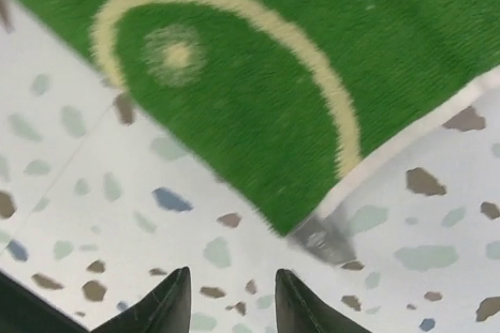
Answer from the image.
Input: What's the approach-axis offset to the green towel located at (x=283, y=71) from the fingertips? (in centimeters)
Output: approximately 5.3 centimeters
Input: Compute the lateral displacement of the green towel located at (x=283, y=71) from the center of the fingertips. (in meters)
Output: right 0.018 meters
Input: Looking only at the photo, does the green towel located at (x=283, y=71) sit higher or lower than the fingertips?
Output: higher
